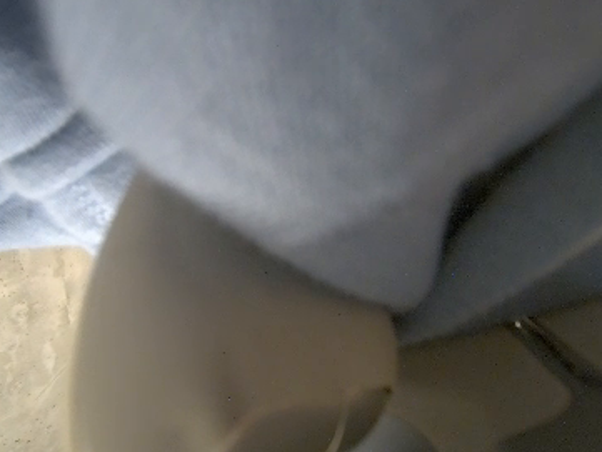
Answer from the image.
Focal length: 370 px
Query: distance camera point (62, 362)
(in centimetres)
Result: The depth is 94.1 cm.
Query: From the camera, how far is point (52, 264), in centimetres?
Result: The depth is 86.0 cm.
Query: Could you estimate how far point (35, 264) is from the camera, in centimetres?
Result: Maybe 83.1 cm.
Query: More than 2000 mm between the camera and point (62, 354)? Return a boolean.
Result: False
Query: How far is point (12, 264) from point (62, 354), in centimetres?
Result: 26.2 cm or so.
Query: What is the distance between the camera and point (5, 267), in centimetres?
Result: About 78.6 cm.
